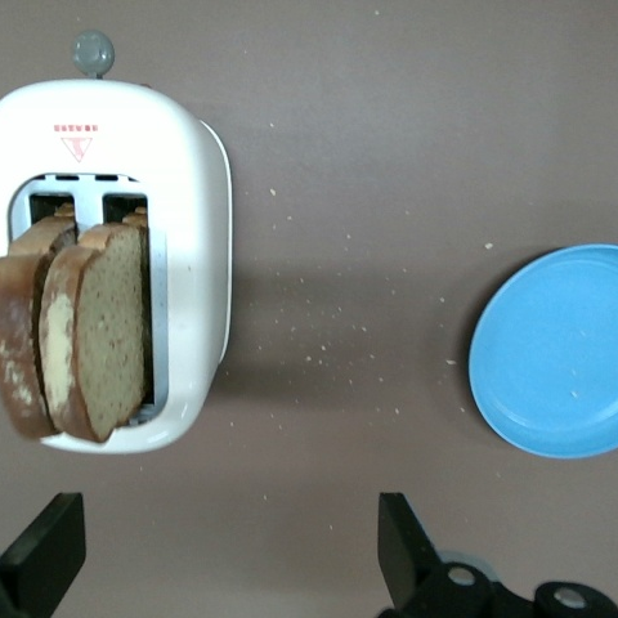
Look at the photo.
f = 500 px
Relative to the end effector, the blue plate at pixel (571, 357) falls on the right.
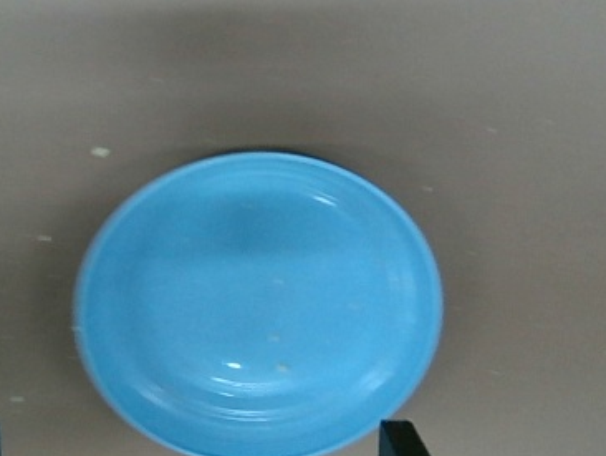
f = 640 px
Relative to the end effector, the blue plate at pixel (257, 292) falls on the right.
